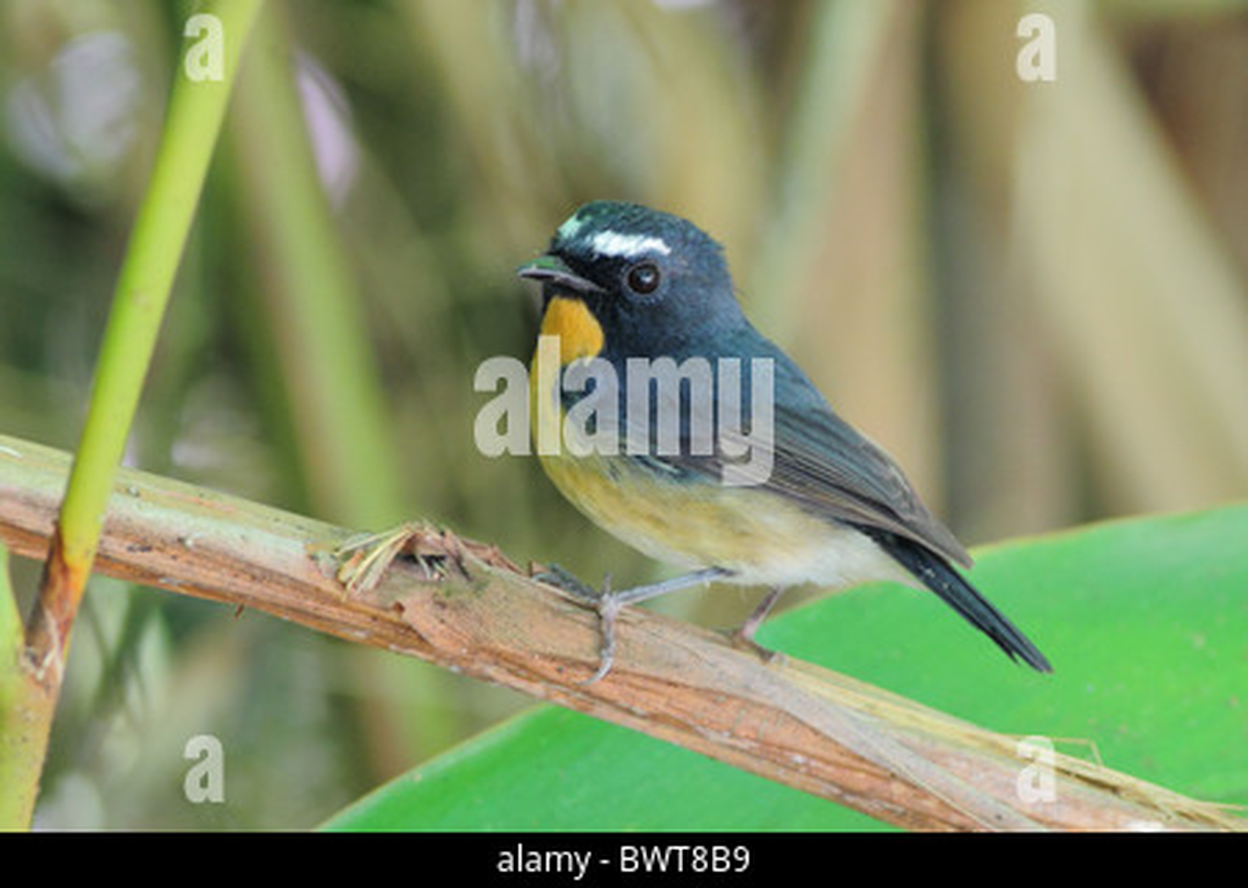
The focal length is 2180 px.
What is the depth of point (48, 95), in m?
0.459
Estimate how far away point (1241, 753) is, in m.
0.299
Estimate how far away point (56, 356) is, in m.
0.452
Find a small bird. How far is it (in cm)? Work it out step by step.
Pixel: (686, 484)
Edges: (531, 262), (1046, 667)
Span in the image = √((1046 − 531)² + (667 − 262)²) = 655 px
Physical span ≈ 10.6 cm
Distance = focal length × physical span ÷ span in the image = 2180 × 10.6 ÷ 655 = 35.3 cm
